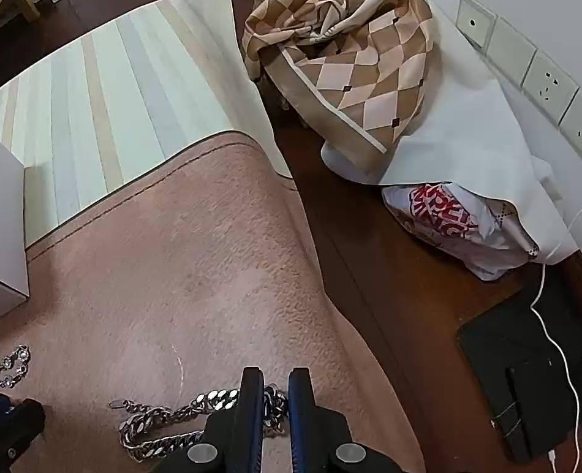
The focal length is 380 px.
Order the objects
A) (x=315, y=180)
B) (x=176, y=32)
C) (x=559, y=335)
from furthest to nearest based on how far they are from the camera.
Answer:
(x=315, y=180) → (x=559, y=335) → (x=176, y=32)

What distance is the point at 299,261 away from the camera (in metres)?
0.173

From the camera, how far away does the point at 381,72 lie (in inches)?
21.64

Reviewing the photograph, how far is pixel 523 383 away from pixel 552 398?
6.4cm

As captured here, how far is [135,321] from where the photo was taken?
6.40 inches

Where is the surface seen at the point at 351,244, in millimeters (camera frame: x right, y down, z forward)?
(103, 13, 642)

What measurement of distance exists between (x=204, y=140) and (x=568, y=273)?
0.635m

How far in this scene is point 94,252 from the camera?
0.183 meters

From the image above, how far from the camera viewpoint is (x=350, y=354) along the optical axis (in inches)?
6.66

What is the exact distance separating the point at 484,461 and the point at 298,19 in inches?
31.09

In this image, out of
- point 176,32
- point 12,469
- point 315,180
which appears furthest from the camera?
point 315,180

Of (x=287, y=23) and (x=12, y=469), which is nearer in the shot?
(x=12, y=469)

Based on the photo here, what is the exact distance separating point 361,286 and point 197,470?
559 mm

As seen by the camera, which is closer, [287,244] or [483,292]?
[287,244]

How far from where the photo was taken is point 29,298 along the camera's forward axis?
0.177 metres

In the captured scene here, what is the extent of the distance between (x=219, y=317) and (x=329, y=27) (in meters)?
0.602

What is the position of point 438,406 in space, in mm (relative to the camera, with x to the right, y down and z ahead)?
(228, 251, 502)

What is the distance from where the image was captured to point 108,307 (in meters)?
0.168

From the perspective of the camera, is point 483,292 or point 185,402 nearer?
point 185,402

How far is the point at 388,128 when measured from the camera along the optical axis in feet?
1.753

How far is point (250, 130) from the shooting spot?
23.1 centimetres

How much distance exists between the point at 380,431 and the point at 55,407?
15.7 centimetres

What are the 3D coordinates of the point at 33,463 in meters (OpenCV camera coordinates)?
(-0.132, 0.111, 0.133)
